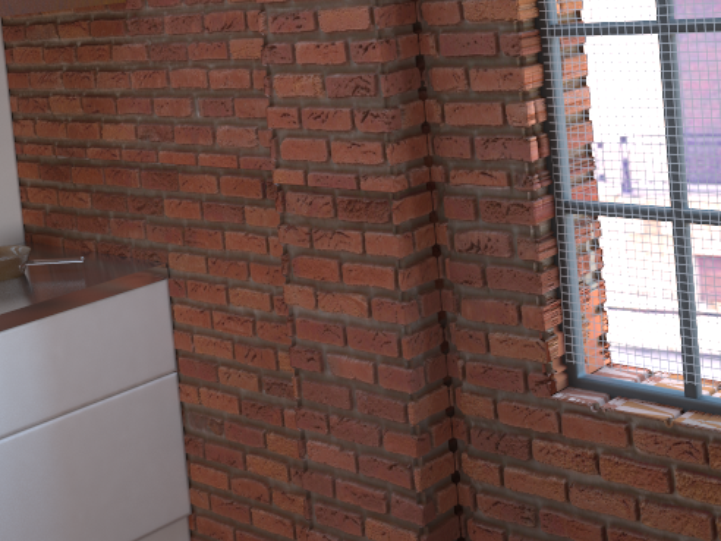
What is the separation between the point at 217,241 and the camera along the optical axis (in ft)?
11.9

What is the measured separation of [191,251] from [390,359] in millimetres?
852

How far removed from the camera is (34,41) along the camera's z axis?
13.1 ft

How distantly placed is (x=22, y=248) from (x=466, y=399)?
4.78 feet

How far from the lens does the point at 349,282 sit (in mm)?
3131

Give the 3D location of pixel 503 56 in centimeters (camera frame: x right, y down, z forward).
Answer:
(32, -47, 286)

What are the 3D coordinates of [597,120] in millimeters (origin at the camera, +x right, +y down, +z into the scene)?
(1161, -737, 6429)

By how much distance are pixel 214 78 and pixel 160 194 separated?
45 cm

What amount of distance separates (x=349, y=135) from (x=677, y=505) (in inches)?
41.3

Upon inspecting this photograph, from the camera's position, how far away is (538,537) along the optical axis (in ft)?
10.3

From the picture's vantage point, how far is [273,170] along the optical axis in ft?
10.5

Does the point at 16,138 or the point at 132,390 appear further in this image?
the point at 16,138

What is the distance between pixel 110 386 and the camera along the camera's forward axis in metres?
3.67

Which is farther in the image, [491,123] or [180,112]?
[180,112]

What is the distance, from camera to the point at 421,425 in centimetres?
314

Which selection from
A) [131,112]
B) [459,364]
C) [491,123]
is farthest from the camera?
[131,112]

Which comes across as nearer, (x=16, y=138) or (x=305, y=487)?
(x=305, y=487)

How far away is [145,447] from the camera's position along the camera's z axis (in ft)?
12.5

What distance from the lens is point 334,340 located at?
3208 mm

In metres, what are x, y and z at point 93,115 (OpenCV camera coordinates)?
(-0.81, -0.47, 3.88)

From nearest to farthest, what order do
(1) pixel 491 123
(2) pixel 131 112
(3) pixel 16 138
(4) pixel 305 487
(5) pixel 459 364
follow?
(1) pixel 491 123 < (5) pixel 459 364 < (4) pixel 305 487 < (2) pixel 131 112 < (3) pixel 16 138

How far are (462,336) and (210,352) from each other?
0.91 m

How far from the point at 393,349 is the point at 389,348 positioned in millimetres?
12
